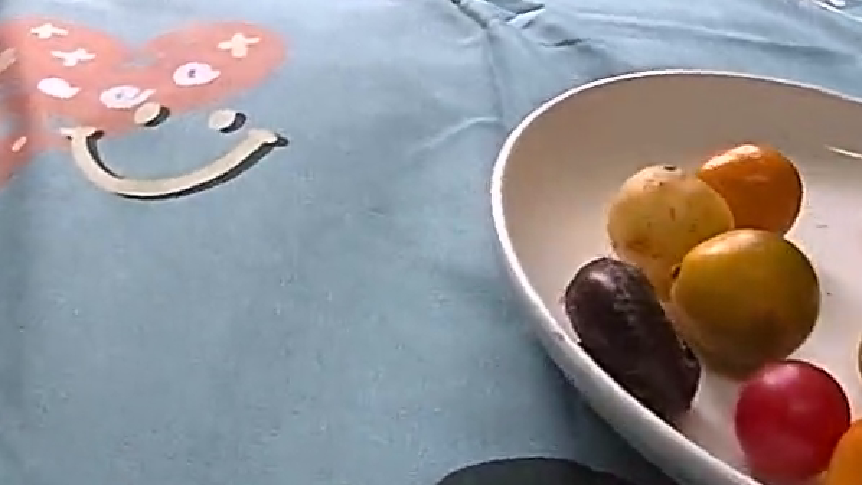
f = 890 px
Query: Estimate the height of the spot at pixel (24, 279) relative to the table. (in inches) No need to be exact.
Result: 0
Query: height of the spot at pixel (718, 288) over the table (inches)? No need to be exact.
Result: 1
